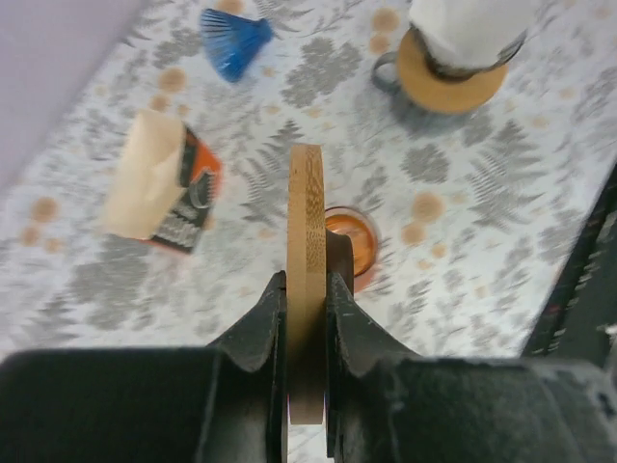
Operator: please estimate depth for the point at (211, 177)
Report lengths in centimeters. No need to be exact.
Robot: 49 cm
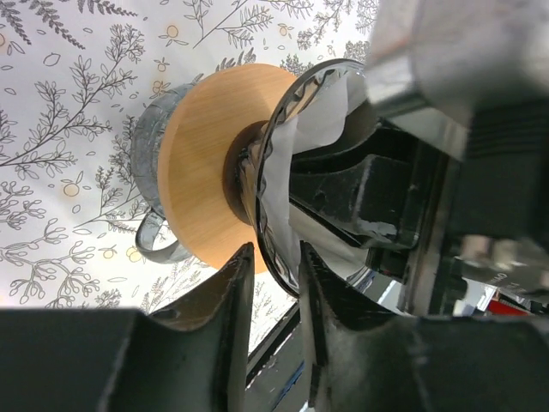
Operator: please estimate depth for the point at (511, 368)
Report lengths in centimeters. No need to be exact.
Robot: 3 cm
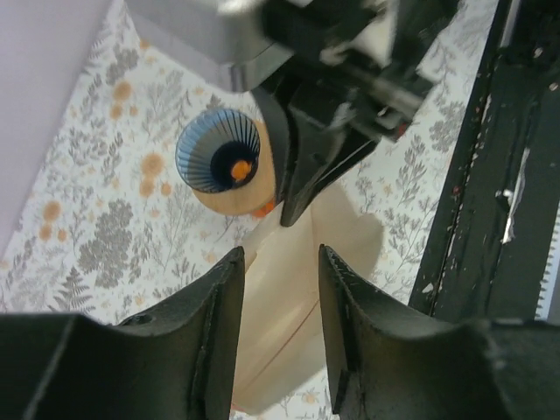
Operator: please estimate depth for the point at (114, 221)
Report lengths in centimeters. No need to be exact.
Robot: 60 cm
